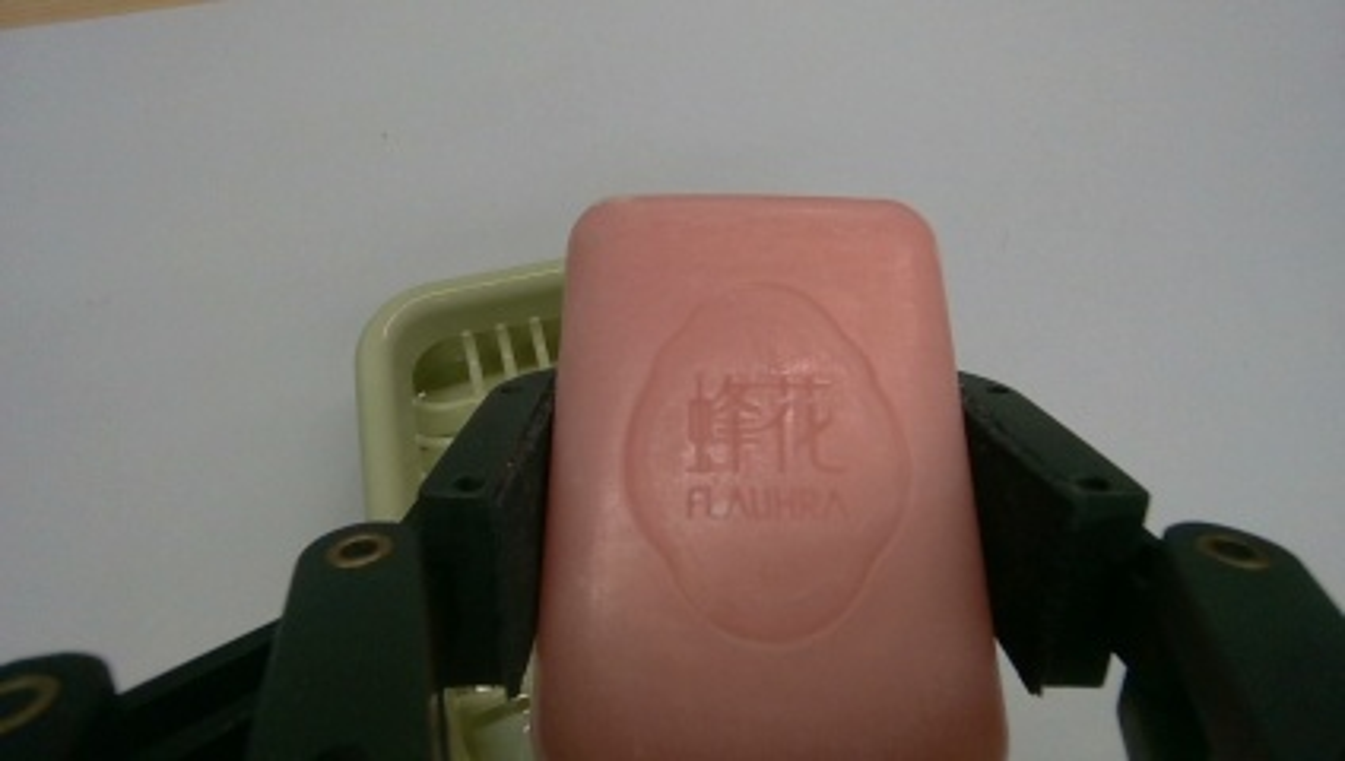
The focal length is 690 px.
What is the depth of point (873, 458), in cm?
7.1
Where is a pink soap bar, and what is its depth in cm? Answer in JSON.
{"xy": [769, 616], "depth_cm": 6.6}
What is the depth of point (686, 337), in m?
0.074
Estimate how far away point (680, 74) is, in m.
0.256
